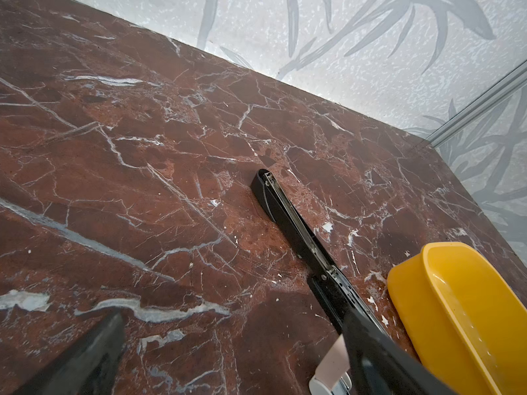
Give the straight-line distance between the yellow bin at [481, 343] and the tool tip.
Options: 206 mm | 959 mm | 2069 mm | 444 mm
444 mm
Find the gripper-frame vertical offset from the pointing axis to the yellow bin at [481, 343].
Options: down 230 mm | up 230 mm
down 230 mm
